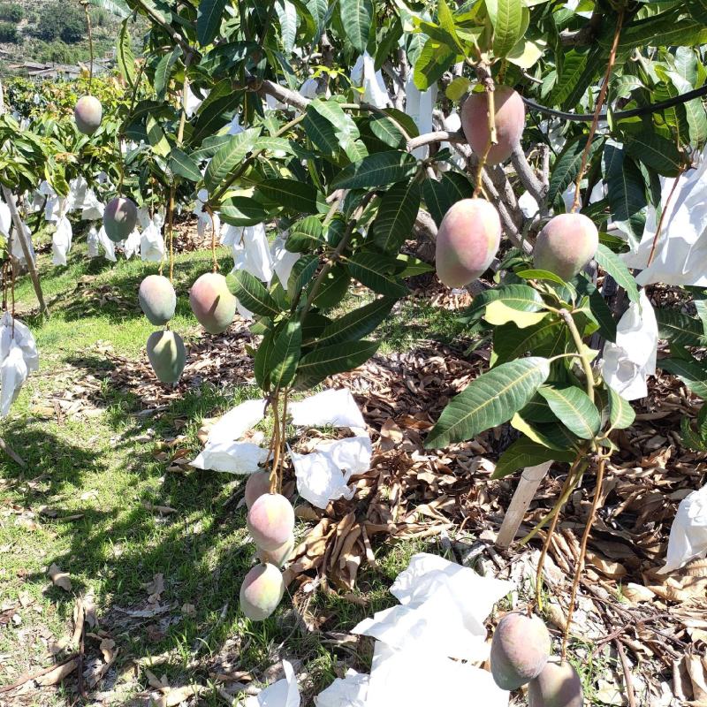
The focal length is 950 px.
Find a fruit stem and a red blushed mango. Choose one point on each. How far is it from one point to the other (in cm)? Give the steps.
Fruit stem: pixel (582, 553), depth ≈ 124.0 cm
Red blushed mango: pixel (467, 241), depth ≈ 125.2 cm
Gap across the image ≈ 43.6 cm
Depth gap = 125.2 - 124.0 = 1.2 cm
Straight-line distance = √(gap across the image² + depth gap²) = √(43.6² + 1.2²) = 43.6 cm
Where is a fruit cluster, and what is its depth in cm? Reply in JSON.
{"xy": [269, 545], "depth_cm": 152.3}
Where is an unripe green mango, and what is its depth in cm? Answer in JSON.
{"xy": [166, 355], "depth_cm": 184.8}
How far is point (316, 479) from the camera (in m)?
2.32
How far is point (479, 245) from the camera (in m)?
1.26
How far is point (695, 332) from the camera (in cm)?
163.4
